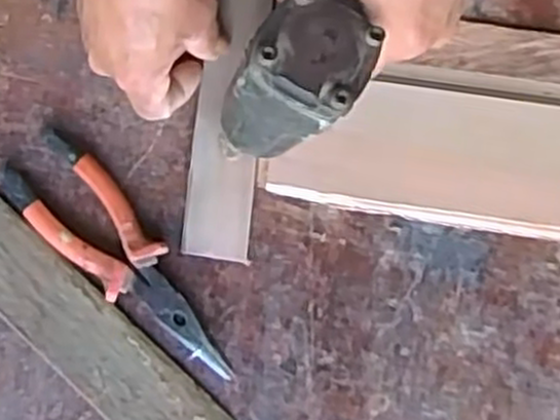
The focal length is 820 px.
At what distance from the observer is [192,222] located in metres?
0.531

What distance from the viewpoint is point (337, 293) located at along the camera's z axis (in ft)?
1.824

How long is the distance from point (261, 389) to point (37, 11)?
0.946 ft

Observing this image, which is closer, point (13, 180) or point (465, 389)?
point (13, 180)

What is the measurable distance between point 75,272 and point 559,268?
1.026 feet

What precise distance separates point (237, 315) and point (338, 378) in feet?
0.242

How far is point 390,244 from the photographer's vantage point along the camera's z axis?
0.565 m

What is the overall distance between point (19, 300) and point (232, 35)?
0.733 ft

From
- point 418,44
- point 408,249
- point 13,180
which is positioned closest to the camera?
point 418,44

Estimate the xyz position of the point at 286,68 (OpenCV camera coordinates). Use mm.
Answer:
(2, -62, 361)

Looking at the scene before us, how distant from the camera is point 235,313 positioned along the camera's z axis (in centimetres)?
54.0

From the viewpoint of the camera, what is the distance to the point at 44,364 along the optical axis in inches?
20.20

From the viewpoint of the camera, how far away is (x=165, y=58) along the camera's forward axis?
0.477 m

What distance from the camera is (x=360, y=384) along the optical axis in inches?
21.80

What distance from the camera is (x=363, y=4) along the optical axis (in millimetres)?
385

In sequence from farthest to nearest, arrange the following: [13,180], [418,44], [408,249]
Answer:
[408,249] → [13,180] → [418,44]

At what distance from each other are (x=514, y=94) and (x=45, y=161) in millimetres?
316

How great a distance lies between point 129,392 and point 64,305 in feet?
0.219

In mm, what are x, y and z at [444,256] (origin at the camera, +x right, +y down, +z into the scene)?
(102, 28, 571)

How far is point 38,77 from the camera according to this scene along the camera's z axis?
1.722 feet

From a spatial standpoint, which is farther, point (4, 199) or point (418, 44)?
point (4, 199)

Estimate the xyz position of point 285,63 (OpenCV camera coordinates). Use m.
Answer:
(0.002, -0.064, 0.361)

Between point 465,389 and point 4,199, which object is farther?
point 465,389
